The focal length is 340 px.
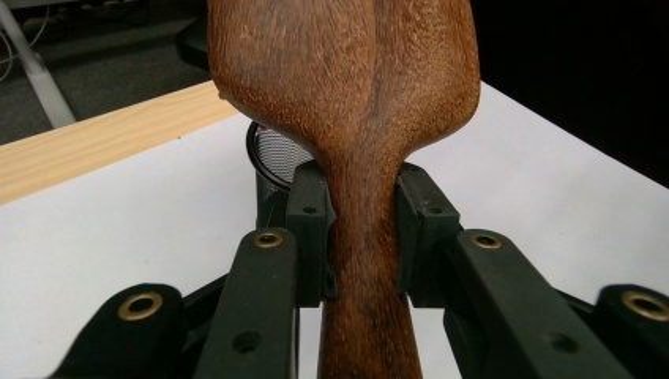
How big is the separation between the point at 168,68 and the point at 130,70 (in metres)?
0.15

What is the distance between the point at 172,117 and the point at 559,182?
437 millimetres

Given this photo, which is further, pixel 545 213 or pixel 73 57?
pixel 73 57

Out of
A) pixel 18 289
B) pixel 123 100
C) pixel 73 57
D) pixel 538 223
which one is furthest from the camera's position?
pixel 73 57

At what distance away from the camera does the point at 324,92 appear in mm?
95

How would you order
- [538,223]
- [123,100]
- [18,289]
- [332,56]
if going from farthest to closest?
[123,100] > [538,223] > [18,289] > [332,56]

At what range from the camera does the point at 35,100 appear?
1.23 m

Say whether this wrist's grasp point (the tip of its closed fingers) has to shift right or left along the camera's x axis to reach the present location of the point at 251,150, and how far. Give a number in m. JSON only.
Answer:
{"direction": "left", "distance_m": 0.059}

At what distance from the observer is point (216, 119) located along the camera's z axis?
39.3 cm

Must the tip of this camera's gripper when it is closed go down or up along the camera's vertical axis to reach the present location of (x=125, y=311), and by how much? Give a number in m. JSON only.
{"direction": "down", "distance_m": 0.019}

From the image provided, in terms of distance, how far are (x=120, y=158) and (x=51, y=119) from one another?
1116mm

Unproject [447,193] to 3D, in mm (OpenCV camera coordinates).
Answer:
(112, 4, 340)

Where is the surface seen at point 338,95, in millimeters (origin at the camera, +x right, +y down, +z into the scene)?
(1, -26, 95)

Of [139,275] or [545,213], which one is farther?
[545,213]

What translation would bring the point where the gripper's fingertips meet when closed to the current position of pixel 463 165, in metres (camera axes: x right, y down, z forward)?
(0.129, -0.029, 0.259)

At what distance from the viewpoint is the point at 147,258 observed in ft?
0.84

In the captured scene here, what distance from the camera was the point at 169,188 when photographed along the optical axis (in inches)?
11.73

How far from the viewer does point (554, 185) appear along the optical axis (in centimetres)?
37.0

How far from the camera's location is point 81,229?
262 mm

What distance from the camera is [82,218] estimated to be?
10.56 inches

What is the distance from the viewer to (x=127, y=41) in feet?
5.08

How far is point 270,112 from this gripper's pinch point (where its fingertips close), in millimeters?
39

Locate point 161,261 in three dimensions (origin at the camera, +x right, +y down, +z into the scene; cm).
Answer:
(-12.9, 5.4, 25.5)

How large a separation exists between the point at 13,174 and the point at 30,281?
5.36 inches

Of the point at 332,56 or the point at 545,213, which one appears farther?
the point at 545,213

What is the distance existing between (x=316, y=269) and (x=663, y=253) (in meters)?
0.41

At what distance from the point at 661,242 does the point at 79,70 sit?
1.79m
